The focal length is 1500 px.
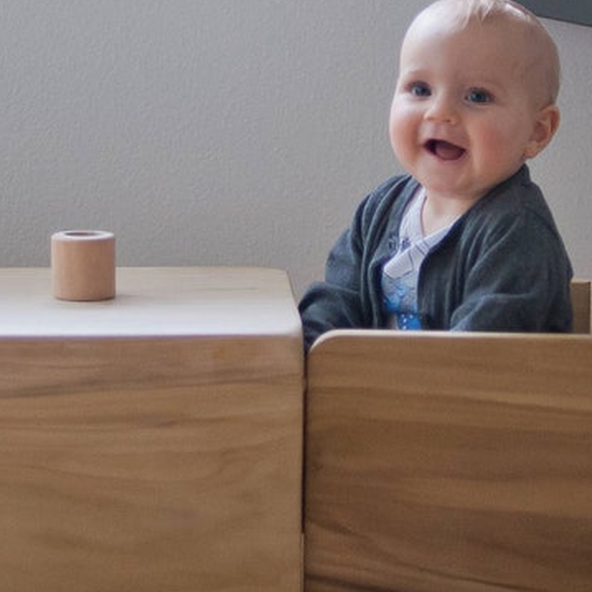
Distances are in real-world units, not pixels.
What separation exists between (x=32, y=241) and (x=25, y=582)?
1.74 ft

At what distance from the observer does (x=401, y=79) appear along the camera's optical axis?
50.0 inches

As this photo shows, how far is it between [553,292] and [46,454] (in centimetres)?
42

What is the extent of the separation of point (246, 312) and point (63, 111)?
18.6 inches

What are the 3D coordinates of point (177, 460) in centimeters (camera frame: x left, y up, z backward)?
(9, -12, -112)

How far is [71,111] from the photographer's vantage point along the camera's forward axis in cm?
156

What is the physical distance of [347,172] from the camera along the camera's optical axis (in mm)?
1605

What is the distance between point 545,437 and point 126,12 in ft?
2.21

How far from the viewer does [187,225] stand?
1.60 metres

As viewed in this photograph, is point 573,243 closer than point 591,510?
No

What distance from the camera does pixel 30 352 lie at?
3.61 feet

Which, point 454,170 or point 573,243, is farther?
point 573,243

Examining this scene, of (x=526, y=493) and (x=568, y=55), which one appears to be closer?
(x=526, y=493)

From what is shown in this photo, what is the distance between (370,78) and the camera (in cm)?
159

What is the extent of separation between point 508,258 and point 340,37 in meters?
0.45

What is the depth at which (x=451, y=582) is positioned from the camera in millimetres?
1166

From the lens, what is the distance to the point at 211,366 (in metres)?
1.11

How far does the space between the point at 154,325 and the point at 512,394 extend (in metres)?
0.27

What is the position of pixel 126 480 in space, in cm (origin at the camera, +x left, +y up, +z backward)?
(13, -14, -112)

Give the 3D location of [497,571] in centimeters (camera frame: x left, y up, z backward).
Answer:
(-15, -21, -117)

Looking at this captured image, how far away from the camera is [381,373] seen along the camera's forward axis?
1128 mm
